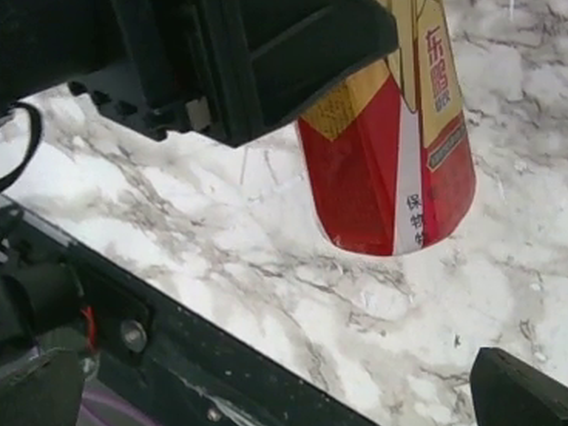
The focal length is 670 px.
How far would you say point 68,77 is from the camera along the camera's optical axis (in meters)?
0.19

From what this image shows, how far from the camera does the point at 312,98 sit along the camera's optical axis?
0.22 meters

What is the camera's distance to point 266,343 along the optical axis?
20.65 inches

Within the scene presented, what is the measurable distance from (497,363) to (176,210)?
43.5 cm

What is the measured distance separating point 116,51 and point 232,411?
16.66 inches

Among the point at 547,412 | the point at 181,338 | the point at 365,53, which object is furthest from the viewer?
the point at 181,338

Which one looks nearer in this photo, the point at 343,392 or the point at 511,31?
the point at 511,31

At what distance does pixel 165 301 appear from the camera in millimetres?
572

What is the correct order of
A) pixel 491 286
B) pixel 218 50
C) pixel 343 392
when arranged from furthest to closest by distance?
pixel 343 392 → pixel 491 286 → pixel 218 50

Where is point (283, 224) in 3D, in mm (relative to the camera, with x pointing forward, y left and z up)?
(493, 0, -9)

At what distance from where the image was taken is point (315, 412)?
513 mm

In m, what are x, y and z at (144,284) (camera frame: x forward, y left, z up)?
(0.582, 0.121, -0.063)

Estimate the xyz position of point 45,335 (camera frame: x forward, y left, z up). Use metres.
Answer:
(0.591, 0.211, -0.109)

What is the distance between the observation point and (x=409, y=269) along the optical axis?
44.6 cm

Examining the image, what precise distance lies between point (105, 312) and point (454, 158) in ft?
1.35

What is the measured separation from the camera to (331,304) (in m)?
0.48

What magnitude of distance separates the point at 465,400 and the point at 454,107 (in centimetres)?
23.6

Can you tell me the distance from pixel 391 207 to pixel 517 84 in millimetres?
161

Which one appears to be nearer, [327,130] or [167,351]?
[327,130]

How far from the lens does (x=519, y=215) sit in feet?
1.31

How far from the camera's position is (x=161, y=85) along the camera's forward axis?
0.19m

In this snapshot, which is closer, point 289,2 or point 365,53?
point 289,2

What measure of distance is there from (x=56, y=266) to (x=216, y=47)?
1.548 ft
